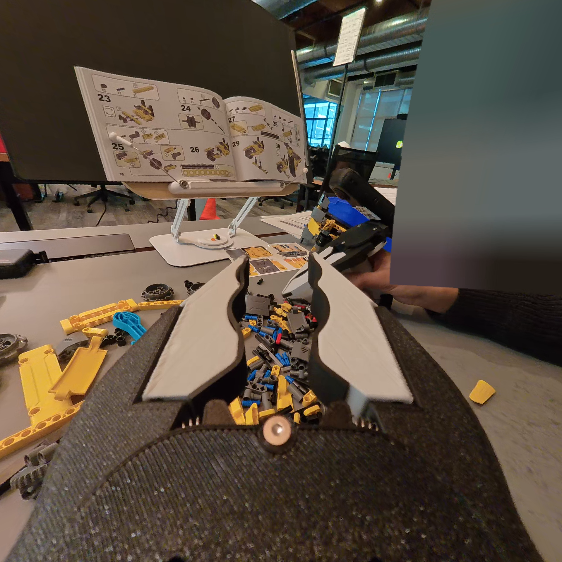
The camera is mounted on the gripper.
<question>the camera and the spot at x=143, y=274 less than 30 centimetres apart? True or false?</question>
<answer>false</answer>
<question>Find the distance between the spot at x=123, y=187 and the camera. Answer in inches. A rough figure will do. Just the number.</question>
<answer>161</answer>
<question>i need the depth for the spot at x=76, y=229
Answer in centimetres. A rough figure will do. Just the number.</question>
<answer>51</answer>
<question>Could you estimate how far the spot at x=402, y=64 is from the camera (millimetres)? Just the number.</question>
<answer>4739</answer>
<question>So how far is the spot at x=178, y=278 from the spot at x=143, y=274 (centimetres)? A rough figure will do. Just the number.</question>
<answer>6</answer>
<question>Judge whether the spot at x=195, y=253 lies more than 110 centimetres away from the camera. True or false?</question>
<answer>false</answer>
